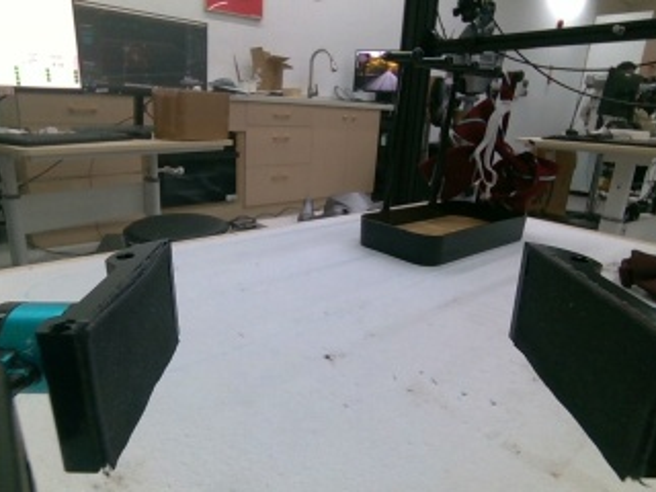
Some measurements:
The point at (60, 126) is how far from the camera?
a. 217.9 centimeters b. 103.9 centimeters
a

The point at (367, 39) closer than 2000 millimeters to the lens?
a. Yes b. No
b

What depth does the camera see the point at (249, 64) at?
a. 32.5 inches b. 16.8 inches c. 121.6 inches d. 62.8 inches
c

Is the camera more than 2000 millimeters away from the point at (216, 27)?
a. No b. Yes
b

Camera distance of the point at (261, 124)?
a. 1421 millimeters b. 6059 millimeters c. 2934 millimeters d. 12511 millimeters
c

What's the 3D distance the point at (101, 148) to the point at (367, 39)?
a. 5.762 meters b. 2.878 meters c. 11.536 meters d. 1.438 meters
b

